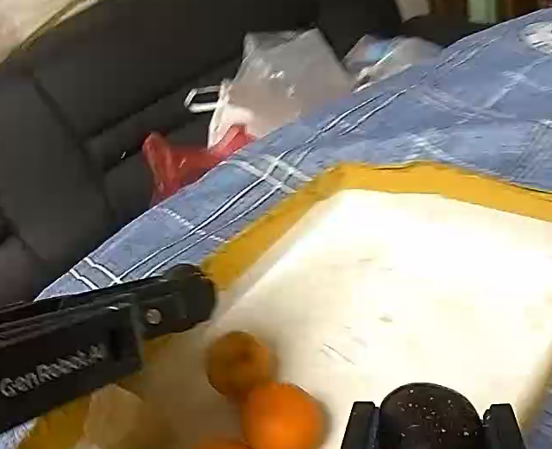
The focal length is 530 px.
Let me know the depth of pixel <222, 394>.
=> I'd estimate 25.1 centimeters.
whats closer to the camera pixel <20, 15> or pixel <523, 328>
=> It's pixel <523, 328>.
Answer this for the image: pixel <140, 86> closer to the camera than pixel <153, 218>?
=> nope
